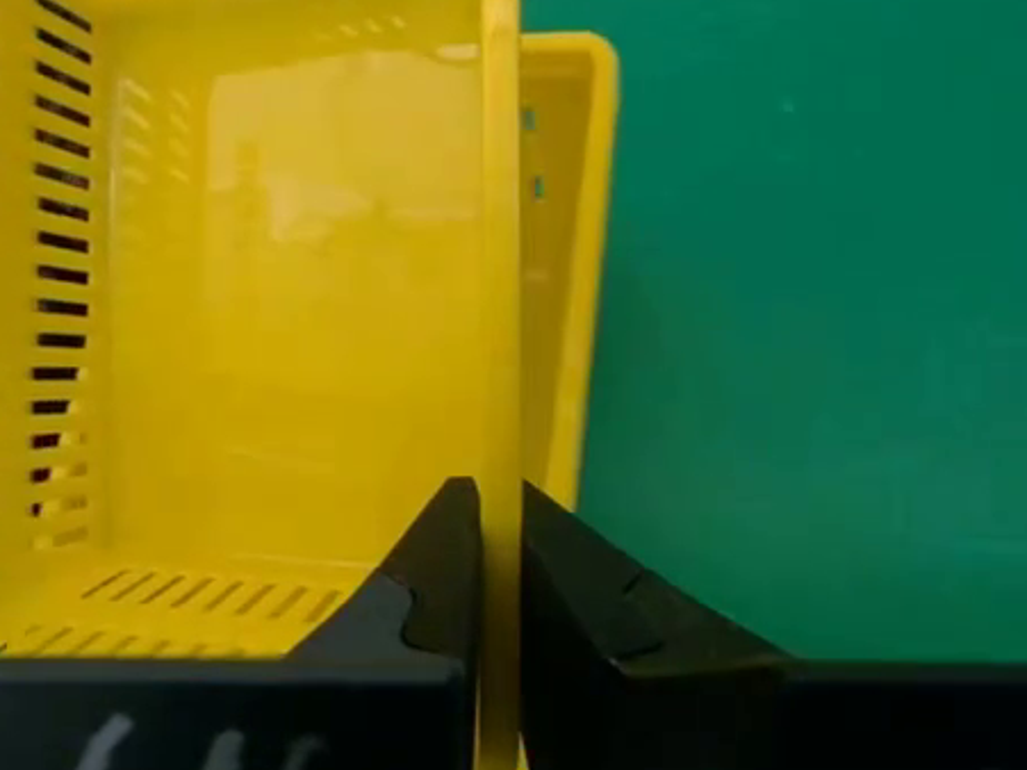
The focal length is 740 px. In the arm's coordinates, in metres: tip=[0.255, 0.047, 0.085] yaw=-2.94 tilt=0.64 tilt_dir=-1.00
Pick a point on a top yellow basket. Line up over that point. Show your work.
Top yellow basket: at (160, 308)
Spot straight below the gripper: (544, 527)
Error right in the picture ≈ -0.074 m
Error up in the picture ≈ 0.044 m
Picture right, in the arm's axes = (cos(yaw), sin(yaw)) = (cos(-2.94), sin(-2.94)) = (-0.980, -0.200)
Picture up, in the arm's axes = (-sin(yaw), cos(yaw)) = (0.200, -0.980)
Move = error right × picture right + error up × picture up = -0.074 × (-0.980, -0.200) + 0.044 × (0.200, -0.980) = (0.081, -0.028) m
New position = tip + move = (0.255, 0.047) + (0.081, -0.028) = (0.336, 0.019) m
Length of the move = √(0.081² + (-0.028)²) = 0.086 m
Lined up to begin with (within 0.02 m)? 0.086 ≥ 0.02, so no
